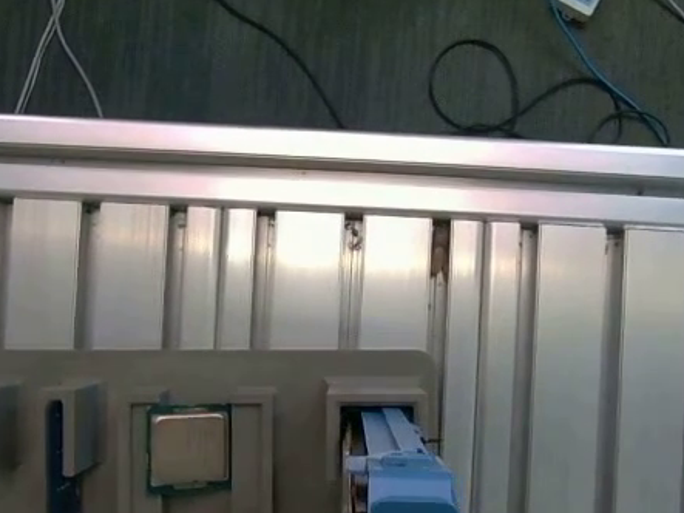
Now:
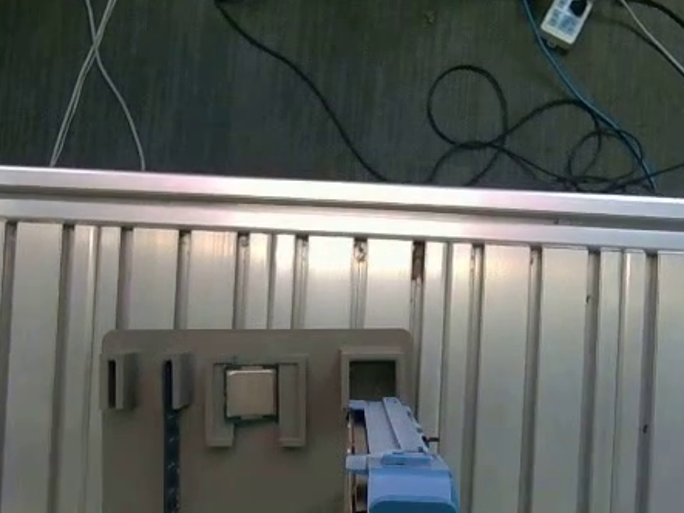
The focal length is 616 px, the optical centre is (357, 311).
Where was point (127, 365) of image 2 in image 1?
out of view
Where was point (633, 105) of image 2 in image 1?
[658, 85]
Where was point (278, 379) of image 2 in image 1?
[231, 428]
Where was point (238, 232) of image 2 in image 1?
[171, 206]
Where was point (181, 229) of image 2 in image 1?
[85, 201]
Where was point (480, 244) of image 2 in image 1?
[532, 224]
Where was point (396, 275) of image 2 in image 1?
[406, 271]
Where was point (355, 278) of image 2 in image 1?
[347, 276]
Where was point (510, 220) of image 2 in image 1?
[572, 188]
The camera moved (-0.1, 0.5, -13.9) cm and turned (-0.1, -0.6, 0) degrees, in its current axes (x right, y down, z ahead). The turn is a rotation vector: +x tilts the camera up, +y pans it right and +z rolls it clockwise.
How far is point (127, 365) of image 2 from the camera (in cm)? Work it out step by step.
In image 1: out of view, so can't triangulate
Depth ≈ 39.1 cm
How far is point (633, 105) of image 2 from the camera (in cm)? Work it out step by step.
In image 1: (658, 85)
Lens distortion: small
With the camera's turn undone = (658, 85) rotated by (0.1, 0.6, 0) degrees = (666, 83)
Disparity in x = 666 - 633 = 33 px
Pixels from centre = 666 - 357 = 309 px
Depth = (focal length × move right - pixels from centre × move ahead) / disparity = (616 × (-0.1) - 309 × (-13.9)) / 33 = (-61.6 - (-4295.1)) / 33 = 4233.5 / 33 = 128.3 cm
